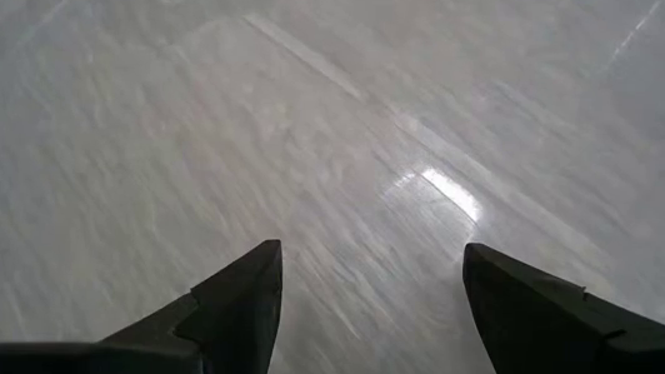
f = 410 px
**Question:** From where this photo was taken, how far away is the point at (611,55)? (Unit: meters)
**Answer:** The distance between the lens and the point at (611,55) is 0.138 meters.

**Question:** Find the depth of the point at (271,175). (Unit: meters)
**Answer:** The distance between the lens and the point at (271,175) is 0.157 meters.

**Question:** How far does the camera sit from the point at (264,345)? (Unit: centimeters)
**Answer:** The point at (264,345) is at a depth of 8.6 centimeters.

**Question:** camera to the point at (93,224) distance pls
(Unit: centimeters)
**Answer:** The range from the camera to the point at (93,224) is 17.1 centimeters.

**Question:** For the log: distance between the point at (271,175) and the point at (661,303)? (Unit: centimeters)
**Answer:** The actual distance between the point at (271,175) and the point at (661,303) is close to 13.0 centimeters.

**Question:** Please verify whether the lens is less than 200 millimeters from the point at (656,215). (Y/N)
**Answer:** Y

